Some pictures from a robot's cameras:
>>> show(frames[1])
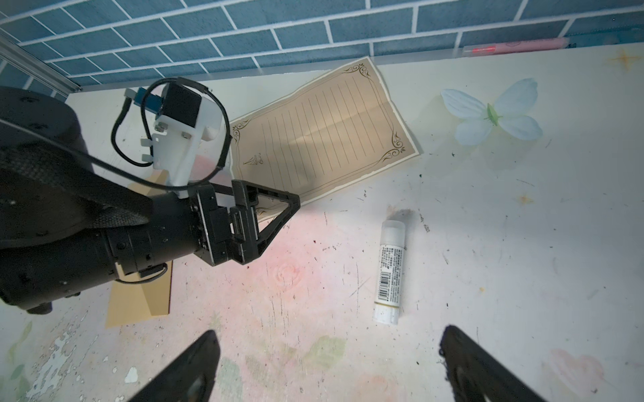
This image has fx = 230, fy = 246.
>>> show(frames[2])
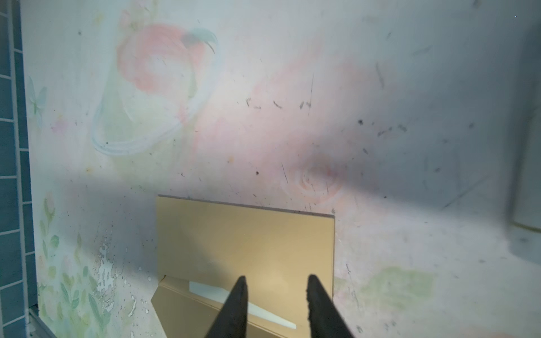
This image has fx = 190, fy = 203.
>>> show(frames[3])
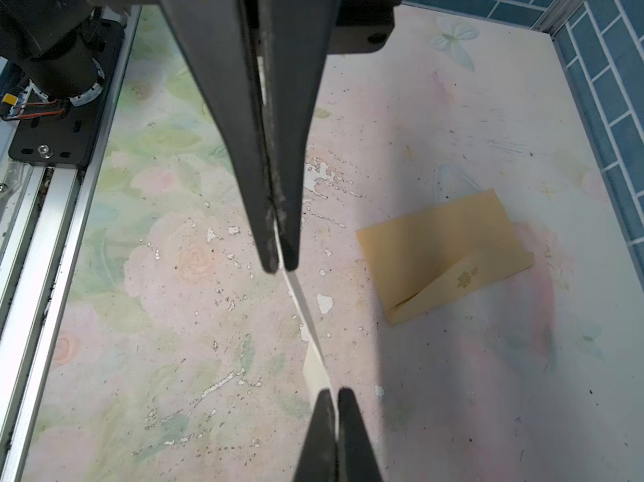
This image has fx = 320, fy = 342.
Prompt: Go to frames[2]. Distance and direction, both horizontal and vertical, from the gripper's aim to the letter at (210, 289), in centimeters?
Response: Left by 7 centimetres and down by 11 centimetres.

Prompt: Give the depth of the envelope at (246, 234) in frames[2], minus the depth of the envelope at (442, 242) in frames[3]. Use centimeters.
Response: -23 centimetres.

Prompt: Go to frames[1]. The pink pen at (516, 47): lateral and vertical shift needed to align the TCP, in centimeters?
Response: Right by 25 centimetres and up by 13 centimetres.

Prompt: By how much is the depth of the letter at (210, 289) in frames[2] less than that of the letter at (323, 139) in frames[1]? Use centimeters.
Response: 12 centimetres.

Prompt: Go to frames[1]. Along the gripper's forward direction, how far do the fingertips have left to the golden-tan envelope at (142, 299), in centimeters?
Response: 18 centimetres.

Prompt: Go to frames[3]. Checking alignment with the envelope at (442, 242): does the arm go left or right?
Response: Right.

